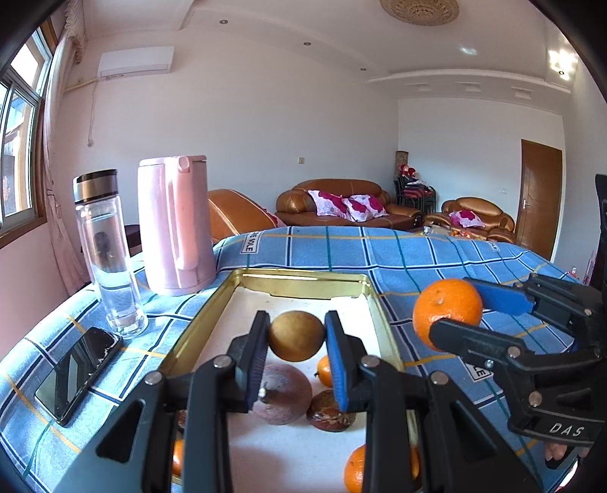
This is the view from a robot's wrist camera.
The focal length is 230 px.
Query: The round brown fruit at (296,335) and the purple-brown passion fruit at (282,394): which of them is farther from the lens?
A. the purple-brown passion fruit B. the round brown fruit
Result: A
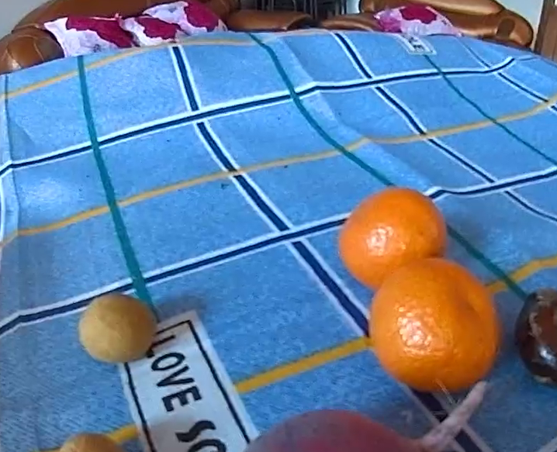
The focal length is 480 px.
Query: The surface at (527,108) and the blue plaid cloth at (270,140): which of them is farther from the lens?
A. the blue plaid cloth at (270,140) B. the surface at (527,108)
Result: B
